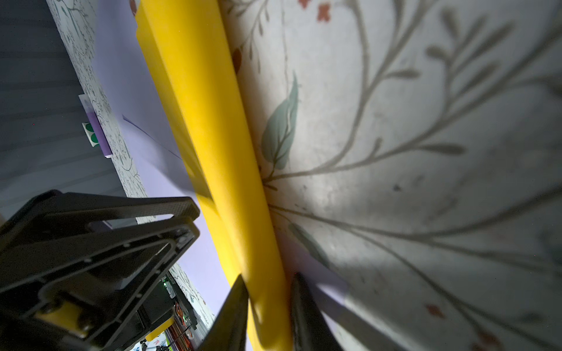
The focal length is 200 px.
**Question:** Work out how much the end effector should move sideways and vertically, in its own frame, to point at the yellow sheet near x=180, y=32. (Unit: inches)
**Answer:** Shift 1.1 inches to the left and 3.8 inches up.

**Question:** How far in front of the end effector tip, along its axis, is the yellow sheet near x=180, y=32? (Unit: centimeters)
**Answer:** Looks like 0.9 centimeters.

